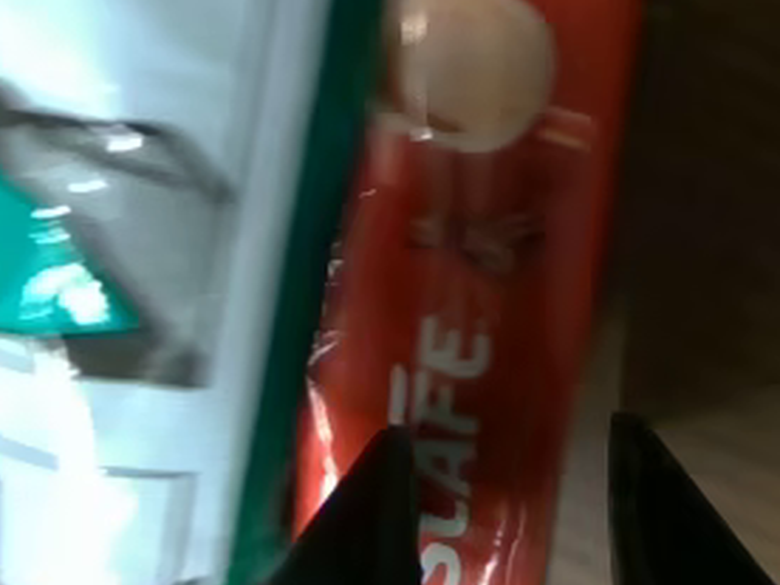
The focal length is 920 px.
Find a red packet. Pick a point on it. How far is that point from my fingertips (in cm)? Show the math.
Where the fingertips would meet: at (489, 502), depth: about 9.5 cm
Red packet: at (453, 340), depth: about 8.7 cm
Ahead = object depth - fingertip depth = 8.7 - 9.5 = -0.8 cm
Right of the fingertips: about -0.3 cm
Down from the fingertips: about -1.8 cm
Straight-line distance = sqrt(ahead^2 + right^2 + down^2) = sqrt((-0.8)^2 + (-0.3)^2 + (-1.8)^2) = 2.0 cm
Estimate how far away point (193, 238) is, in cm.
8.2
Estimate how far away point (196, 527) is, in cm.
8.9
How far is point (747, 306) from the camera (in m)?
0.099
